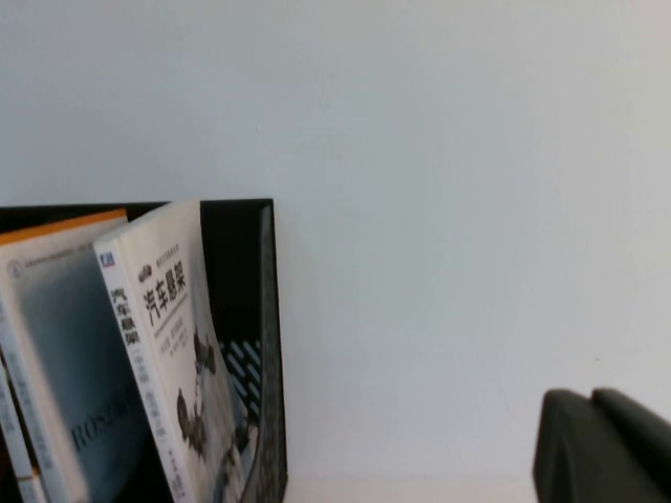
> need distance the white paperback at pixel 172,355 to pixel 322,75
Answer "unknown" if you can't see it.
26.0cm
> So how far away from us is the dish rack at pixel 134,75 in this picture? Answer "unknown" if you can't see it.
unknown
